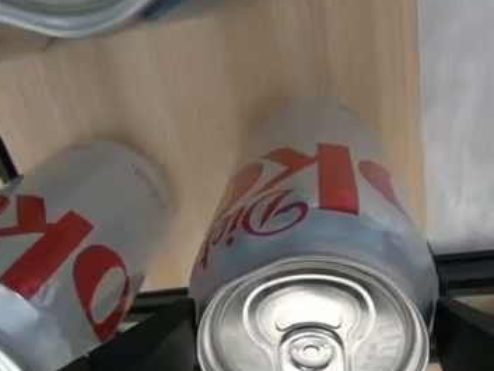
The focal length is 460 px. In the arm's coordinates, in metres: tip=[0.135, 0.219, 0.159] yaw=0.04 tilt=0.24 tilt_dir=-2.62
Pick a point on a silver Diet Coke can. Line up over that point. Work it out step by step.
Silver Diet Coke can: at (311, 265)
Where the gripper would land: (316, 321)
Gap right in the picture: about -0.001 m
Gap up in the picture: about 0.020 m
Picture right, in the arm's axes = (cos(yaw), sin(yaw)) = (cos(0.04), sin(0.04)) = (0.999, 0.040)
Picture up, in the arm's axes = (-sin(yaw), cos(yaw)) = (-0.040, 0.999)
Move = gap right * picture right + gap up * picture up = -0.001 * (0.999, 0.040) + 0.020 * (-0.040, 0.999) = (-0.002, 0.020) m
Target = tip + move = (0.135, 0.219) + (-0.002, 0.020) = (0.133, 0.239) m
Distance to move = sqrt((-0.002)^2 + 0.020^2) = 0.02010 m
Lined up before the move (within 0.02 m)? 0.02010 >= 0.02, so no
